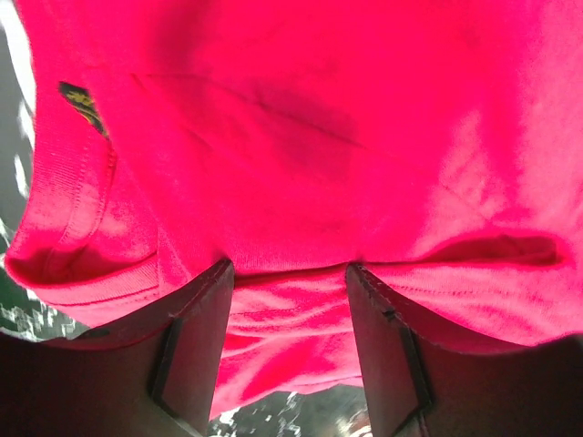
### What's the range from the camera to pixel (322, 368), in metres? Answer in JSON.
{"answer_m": 0.19}

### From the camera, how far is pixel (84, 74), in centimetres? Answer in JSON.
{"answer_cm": 10}

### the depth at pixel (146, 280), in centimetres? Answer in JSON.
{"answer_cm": 14}

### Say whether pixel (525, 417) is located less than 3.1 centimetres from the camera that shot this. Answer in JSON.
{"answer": false}

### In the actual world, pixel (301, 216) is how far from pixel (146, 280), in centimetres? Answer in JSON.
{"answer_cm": 7}

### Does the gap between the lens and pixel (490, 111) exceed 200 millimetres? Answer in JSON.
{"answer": false}

